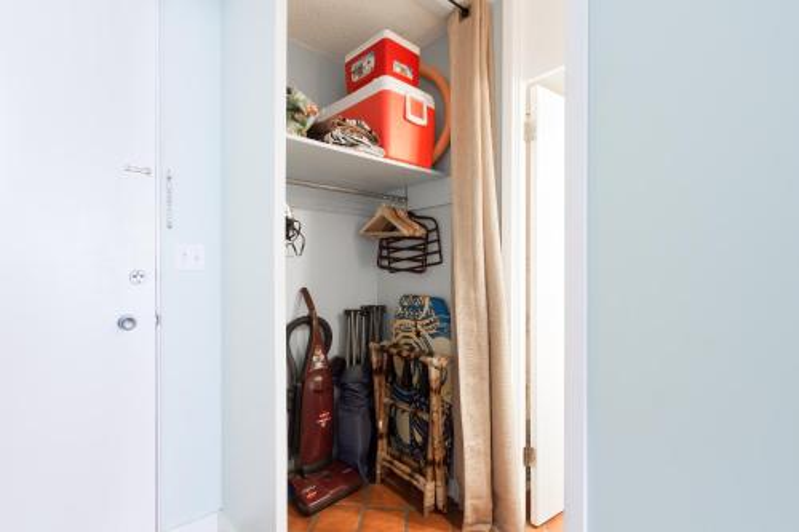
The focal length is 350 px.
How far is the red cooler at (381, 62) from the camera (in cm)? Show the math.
Opposite edges: (344, 61), (420, 61)
True span ~ 35.5 cm
Apparent span = 420 - 344 = 76 px
Depth = focal length * true span / apparent span = 350 * 35.5 / 76 = 163.5 cm
